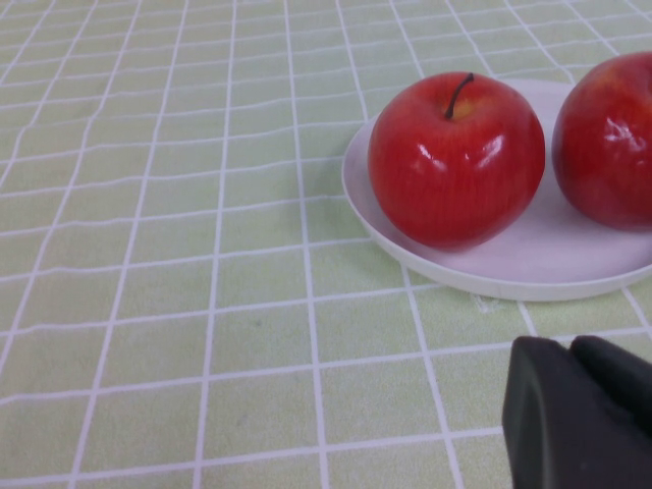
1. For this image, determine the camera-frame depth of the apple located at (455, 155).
around 26 centimeters
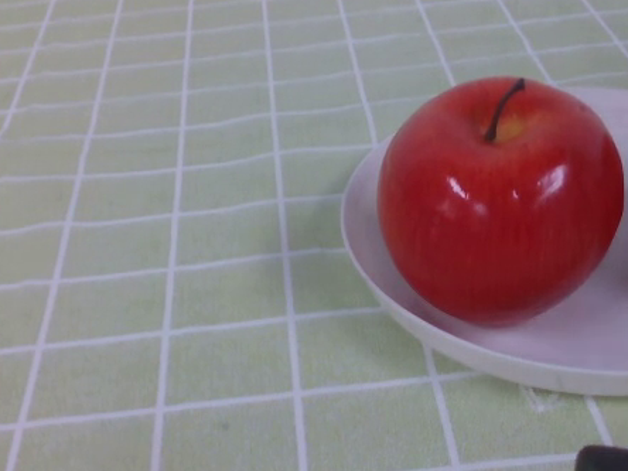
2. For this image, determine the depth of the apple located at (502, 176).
around 26 centimeters
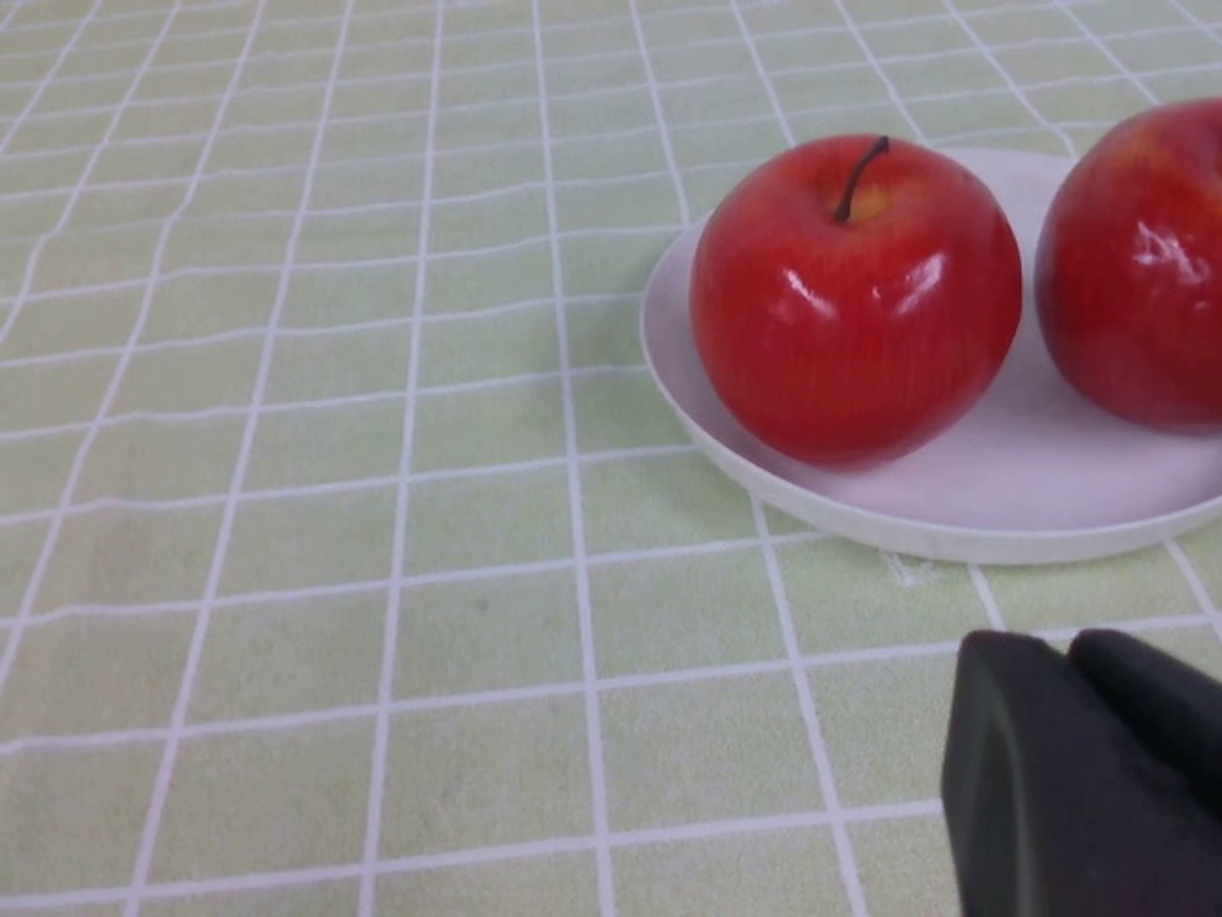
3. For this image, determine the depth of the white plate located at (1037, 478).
around 30 centimeters
